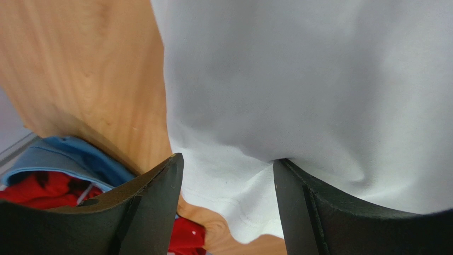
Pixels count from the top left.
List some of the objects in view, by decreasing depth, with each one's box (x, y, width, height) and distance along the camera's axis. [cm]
red cloth: [168, 218, 38, 37]; 32.0 cm
red cloth: [0, 171, 102, 38]; 24.7 cm

